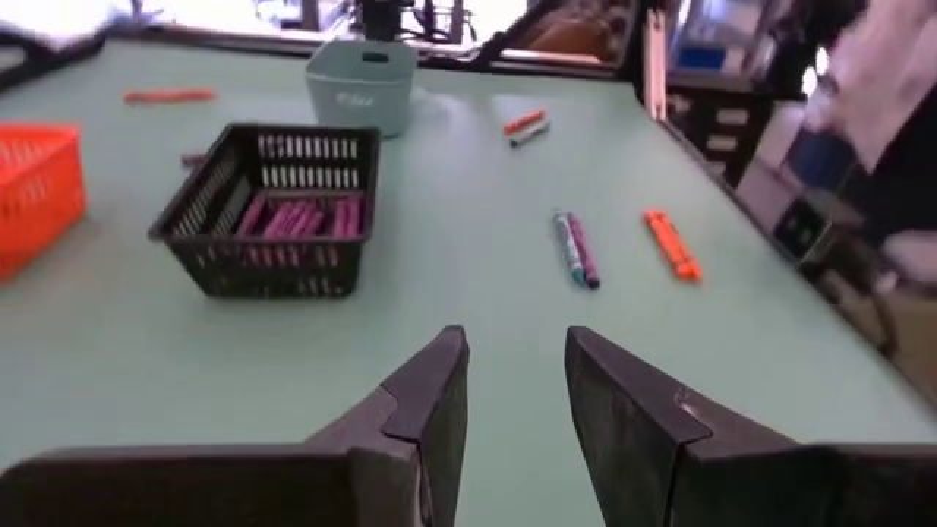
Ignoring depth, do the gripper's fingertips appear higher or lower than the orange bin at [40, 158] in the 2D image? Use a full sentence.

In the 2D image, the gripper's fingertips appear lower than the orange bin at [40, 158].

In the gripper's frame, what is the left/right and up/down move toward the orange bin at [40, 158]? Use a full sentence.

Aiming the tool tip at the orange bin without moving forward requires 0.278 m to the left and 0.020 m up.

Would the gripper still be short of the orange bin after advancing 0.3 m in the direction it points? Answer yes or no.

no

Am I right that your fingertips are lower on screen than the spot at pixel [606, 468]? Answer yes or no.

No.

